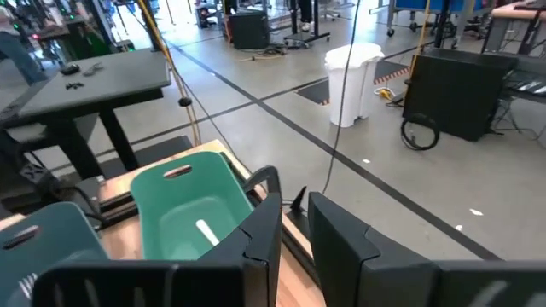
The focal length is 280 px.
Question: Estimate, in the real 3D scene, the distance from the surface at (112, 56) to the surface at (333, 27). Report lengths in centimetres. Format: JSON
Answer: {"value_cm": 460}

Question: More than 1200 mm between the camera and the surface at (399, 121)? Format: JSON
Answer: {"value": true}

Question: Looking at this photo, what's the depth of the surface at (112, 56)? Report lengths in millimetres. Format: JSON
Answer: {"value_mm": 1272}

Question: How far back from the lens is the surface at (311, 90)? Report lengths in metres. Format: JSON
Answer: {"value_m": 3.10}

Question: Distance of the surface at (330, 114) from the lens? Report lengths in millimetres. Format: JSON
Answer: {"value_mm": 2515}

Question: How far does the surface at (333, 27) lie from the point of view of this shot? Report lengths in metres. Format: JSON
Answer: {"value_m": 5.04}

